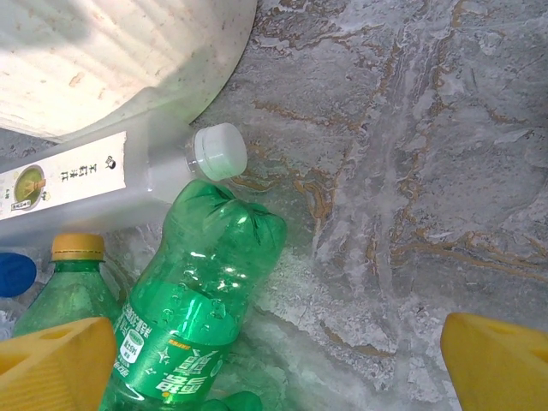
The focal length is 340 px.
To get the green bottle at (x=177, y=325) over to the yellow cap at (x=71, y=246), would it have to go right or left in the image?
left
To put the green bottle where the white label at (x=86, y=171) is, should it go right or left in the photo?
left
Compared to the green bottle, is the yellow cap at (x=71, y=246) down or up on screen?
up
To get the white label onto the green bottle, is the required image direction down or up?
down
